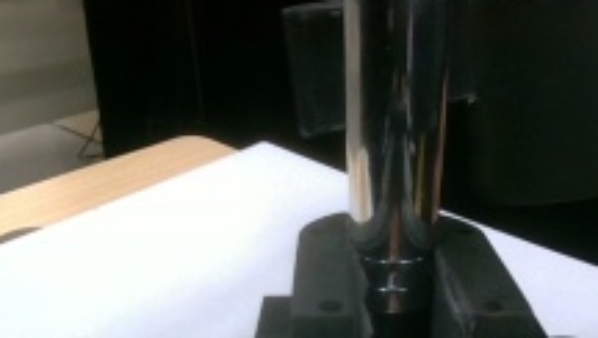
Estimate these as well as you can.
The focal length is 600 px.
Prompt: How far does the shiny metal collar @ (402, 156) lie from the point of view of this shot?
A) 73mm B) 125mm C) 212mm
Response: A) 73mm

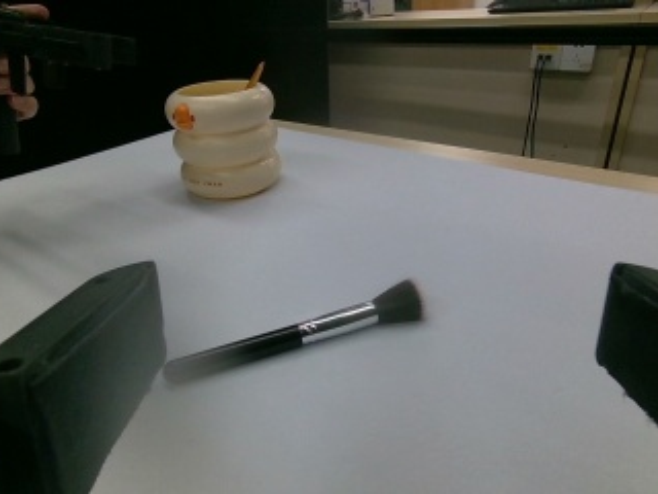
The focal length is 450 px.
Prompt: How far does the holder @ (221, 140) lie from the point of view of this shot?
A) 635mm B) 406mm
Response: B) 406mm

